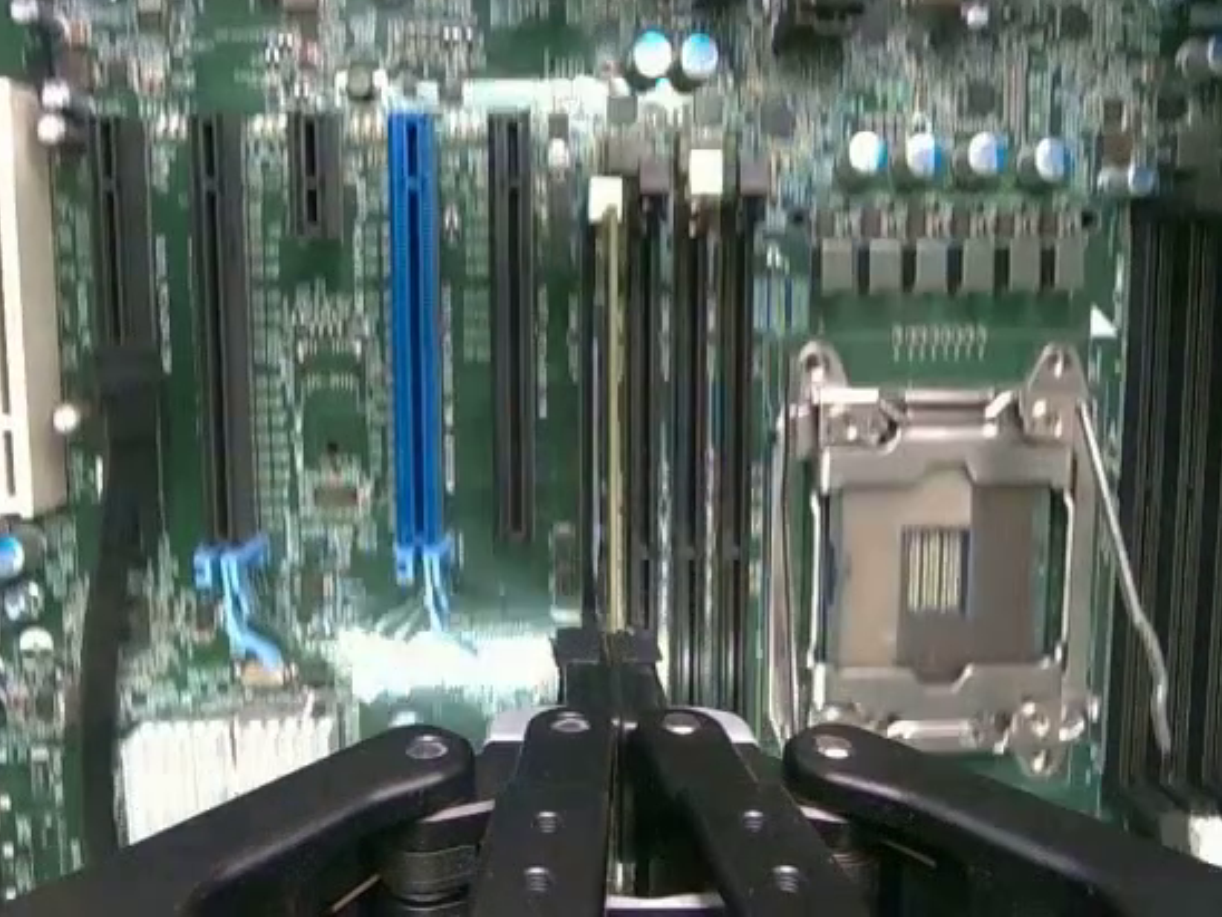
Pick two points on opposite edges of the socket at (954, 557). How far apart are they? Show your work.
Actual size: about 6.7 cm
Endpoints: (815, 555), (1098, 560)
Size in the image = sqrt((1098 - 815)^2 + (560 - 555)^2) = 283 px
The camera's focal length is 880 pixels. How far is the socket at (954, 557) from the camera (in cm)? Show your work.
Distance = focal length * actual size / size in the image = 880 * 6.7 / 283 = 20.8 cm
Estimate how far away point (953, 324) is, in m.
0.20
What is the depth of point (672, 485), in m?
0.19
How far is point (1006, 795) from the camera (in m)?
0.09
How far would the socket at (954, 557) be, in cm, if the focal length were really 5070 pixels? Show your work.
Distance = focal length * actual size / size in the image = 5070 * 6.7 / 283 = 120.0 cm
